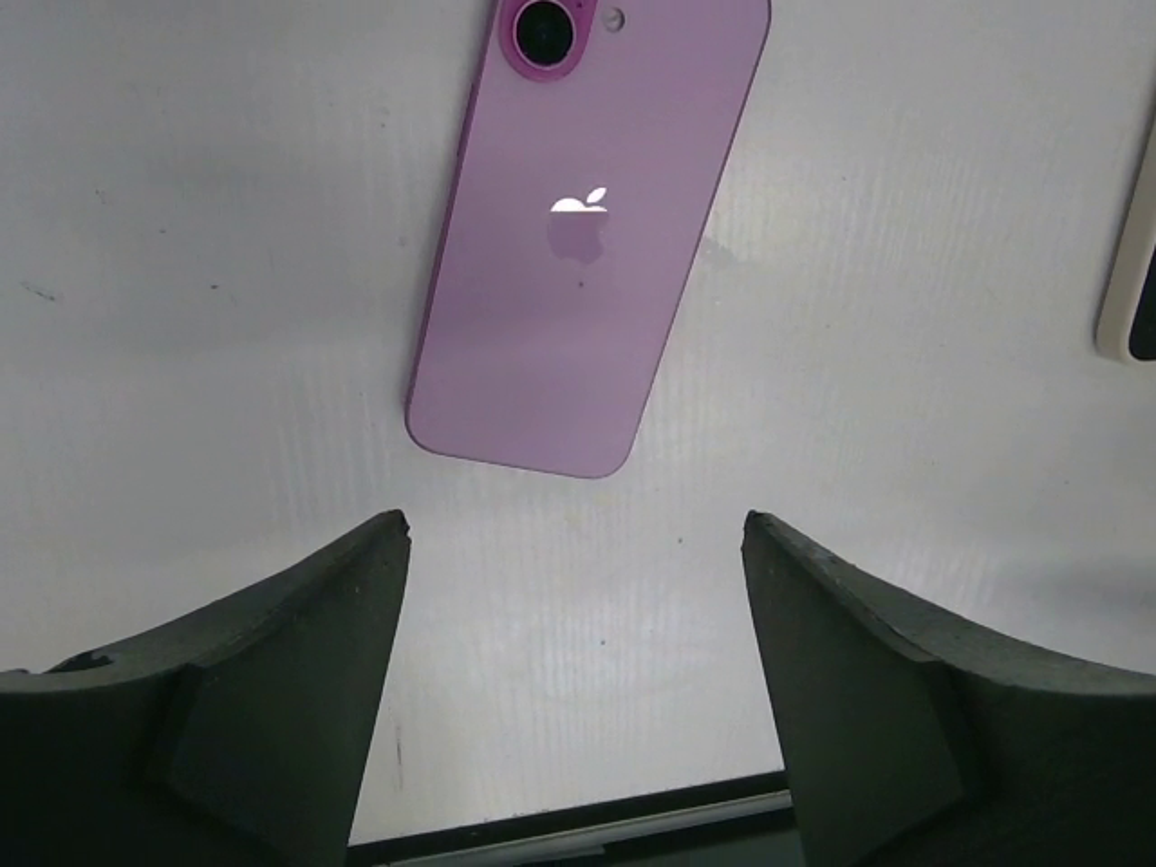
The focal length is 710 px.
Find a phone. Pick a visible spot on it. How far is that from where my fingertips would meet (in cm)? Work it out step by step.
Where the fingertips would meet: pixel (573, 526), depth ≈ 14.9 cm
Phone: pixel (604, 112), depth ≈ 18.5 cm
Forward = object depth − fingertip depth = 18.5 − 14.9 = 3.6 cm
Right of the fingertips ≈ 0.8 cm
Down from the fingertips ≈ -10.4 cm
Total distance = √(forward² + right² + down²) = √(3.6² + 0.8² + (-10.4)²) = 11.0 cm
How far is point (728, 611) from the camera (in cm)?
26.6
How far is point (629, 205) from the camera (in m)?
0.196
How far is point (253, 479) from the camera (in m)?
0.205
